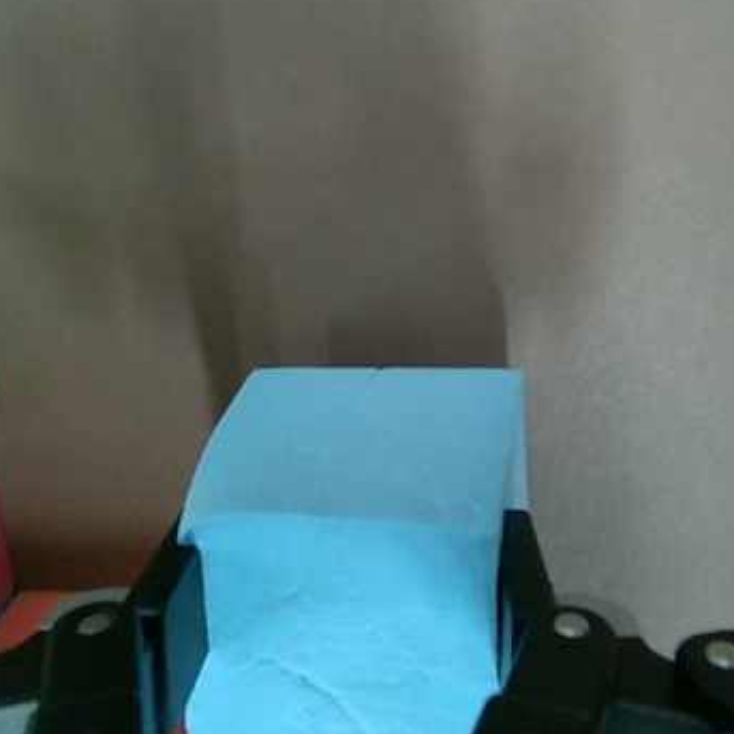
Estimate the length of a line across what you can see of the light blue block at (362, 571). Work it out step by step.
Actual span ~ 4.7 cm
Edge pixels: (206, 571), (495, 571)
Span in the image = 495 - 206 = 289 px
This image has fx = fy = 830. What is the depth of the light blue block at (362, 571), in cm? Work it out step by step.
Depth = focal length * actual span / span in the image = 830 * 4.7 / 289 = 13.5 cm
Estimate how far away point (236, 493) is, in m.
0.138
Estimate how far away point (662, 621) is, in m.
0.213
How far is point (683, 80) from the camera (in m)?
0.173
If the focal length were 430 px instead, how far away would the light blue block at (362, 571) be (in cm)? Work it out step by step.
Depth = focal length * actual span / span in the image = 430 * 4.7 / 289 = 7.0 cm
